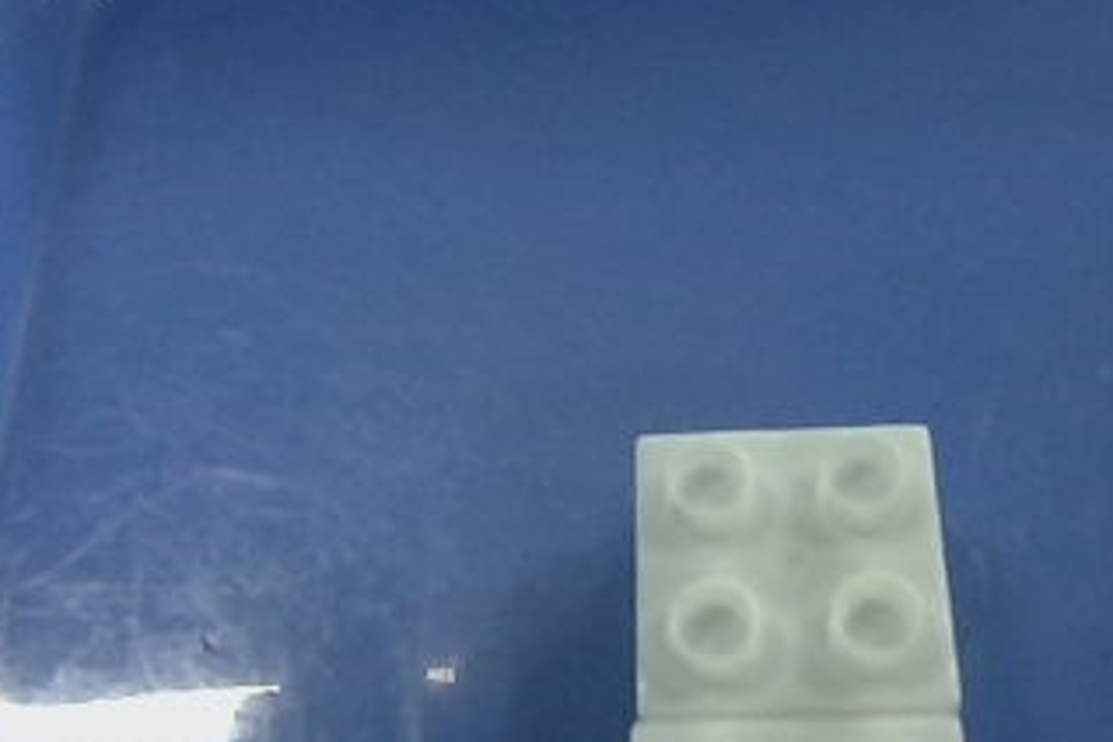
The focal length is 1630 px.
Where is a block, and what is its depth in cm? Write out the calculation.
Position in the image: (789, 544)
Opposite edges: (639, 576), (943, 569)
Apparent size = √((943 - 639)² + (576 - 569)²) = 304 px
Real size ≈ 3.1 cm
Distance from the camera = focal length · real size / apparent size = 1630 · 3.1 / 304 = 16.6 cm
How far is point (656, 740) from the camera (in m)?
0.16
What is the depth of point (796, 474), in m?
0.17
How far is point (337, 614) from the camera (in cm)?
18.9
